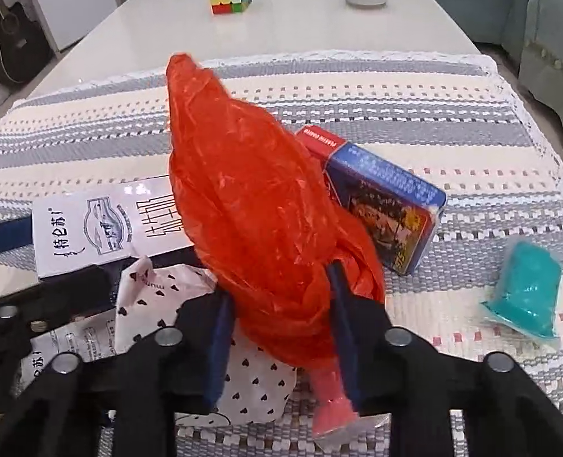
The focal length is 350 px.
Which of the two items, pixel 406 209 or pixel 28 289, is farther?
pixel 406 209

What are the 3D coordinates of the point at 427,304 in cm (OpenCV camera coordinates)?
(8.3, 4.5, 18.4)

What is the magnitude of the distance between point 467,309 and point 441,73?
264 millimetres

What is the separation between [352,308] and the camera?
9.1cm

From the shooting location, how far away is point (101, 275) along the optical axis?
131 mm

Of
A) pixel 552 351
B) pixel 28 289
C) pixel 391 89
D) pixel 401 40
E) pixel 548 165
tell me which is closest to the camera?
pixel 28 289

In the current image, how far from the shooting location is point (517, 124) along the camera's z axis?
25.9 cm

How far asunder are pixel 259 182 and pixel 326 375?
8.7 centimetres

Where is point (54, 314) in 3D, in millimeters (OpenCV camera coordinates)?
(-84, 35, 107)

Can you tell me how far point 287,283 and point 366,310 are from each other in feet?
0.08

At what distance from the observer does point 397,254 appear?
7.19 inches

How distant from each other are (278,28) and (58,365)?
479 millimetres

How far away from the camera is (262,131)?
107 mm

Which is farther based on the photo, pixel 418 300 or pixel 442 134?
pixel 442 134

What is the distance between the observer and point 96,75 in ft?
1.37

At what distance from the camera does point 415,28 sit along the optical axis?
1.290ft

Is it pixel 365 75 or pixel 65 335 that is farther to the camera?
pixel 365 75

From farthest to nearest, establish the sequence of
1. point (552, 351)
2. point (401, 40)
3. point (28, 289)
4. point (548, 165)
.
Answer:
point (401, 40)
point (548, 165)
point (552, 351)
point (28, 289)

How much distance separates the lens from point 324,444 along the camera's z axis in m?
0.15

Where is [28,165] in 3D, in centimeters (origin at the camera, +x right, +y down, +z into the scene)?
(-28.5, -6.2, 30.9)

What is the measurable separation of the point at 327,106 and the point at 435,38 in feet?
0.73

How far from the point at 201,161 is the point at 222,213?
0.02 meters

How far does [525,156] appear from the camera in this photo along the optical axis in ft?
0.77
